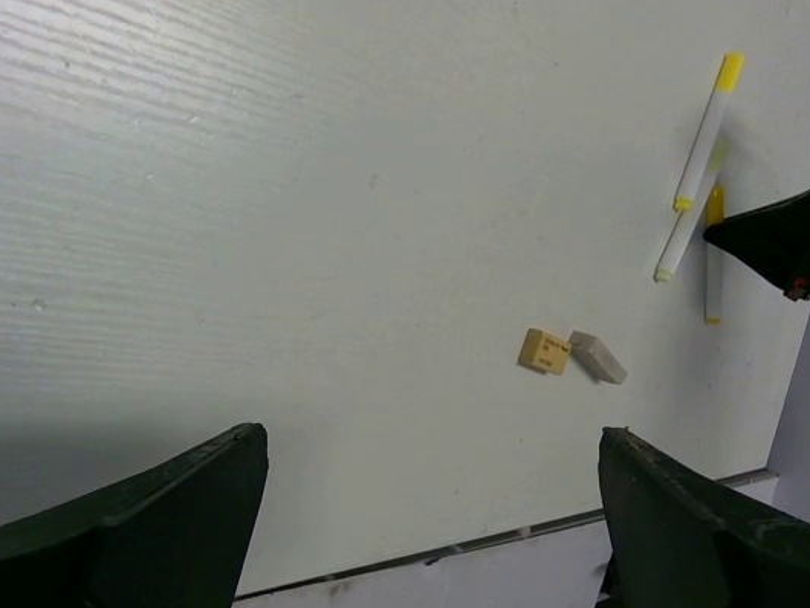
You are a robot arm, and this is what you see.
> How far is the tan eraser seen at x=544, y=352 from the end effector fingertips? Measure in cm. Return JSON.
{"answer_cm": 23.5}
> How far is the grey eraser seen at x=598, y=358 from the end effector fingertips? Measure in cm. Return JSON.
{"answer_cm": 27.5}
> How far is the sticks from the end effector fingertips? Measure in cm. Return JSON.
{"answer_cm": 41.0}
